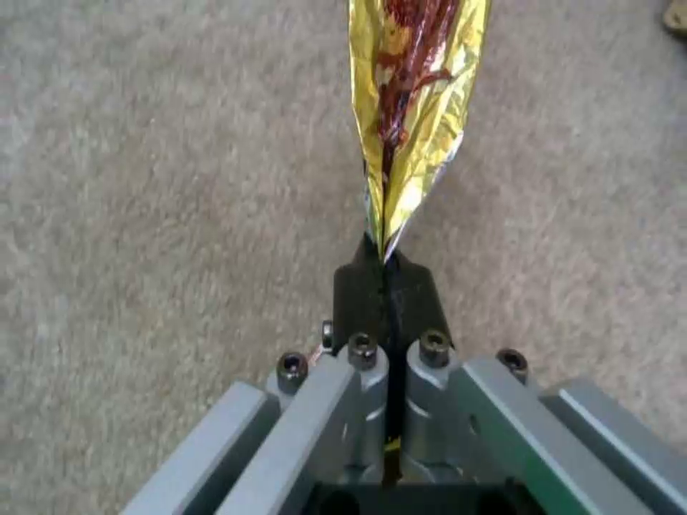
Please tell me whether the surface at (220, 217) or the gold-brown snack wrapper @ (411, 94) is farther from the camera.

The surface at (220, 217).

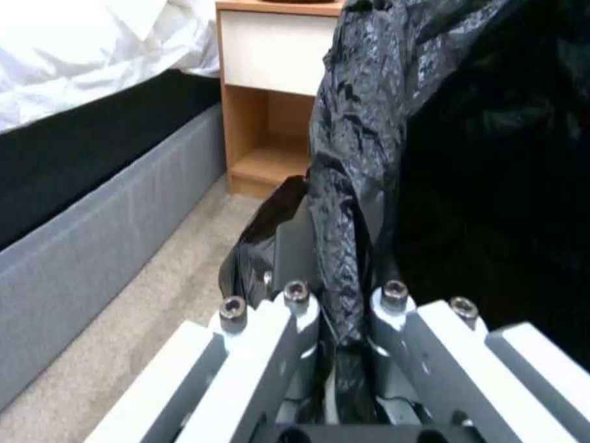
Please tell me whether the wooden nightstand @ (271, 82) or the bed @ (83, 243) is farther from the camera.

The wooden nightstand.

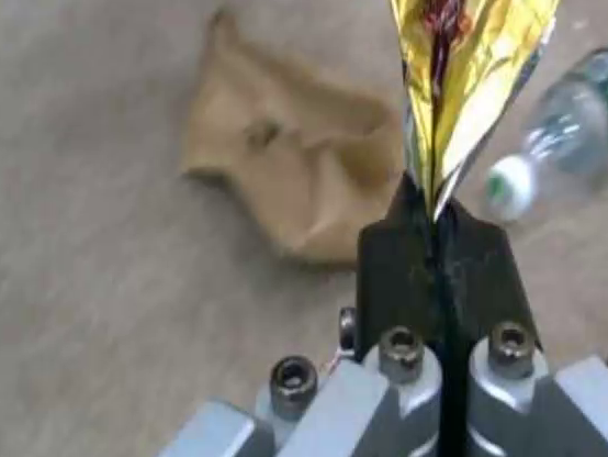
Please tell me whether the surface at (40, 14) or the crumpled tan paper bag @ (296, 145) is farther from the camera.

The surface at (40, 14).

